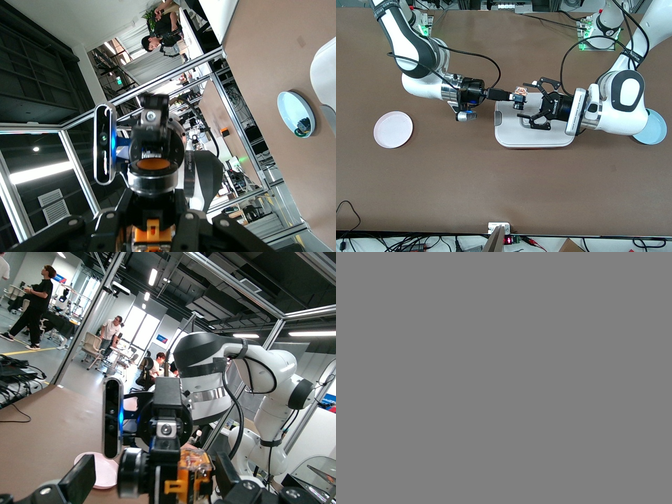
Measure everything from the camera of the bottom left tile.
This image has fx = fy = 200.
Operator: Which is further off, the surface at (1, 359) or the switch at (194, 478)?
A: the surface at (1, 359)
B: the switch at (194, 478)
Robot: A: the surface at (1, 359)
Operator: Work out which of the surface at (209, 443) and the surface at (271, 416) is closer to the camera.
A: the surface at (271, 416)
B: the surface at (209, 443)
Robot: A: the surface at (271, 416)
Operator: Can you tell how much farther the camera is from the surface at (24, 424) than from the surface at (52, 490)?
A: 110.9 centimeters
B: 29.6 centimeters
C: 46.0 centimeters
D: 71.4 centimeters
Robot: D: 71.4 centimeters
